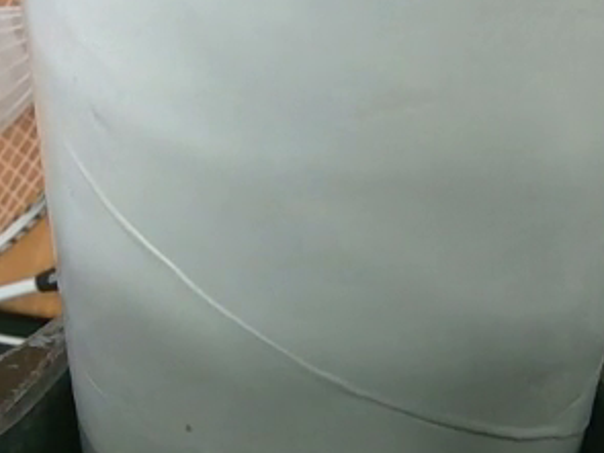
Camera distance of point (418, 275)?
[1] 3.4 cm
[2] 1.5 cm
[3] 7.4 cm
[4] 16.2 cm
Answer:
3
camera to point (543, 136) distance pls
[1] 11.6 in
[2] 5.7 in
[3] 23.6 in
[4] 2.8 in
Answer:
4
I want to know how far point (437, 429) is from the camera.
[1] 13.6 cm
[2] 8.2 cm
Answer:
2
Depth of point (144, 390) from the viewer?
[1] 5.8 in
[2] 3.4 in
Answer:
2
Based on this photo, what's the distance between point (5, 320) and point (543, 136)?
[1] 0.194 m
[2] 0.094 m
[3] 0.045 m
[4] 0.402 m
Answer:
4
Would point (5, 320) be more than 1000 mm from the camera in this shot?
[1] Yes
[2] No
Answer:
2
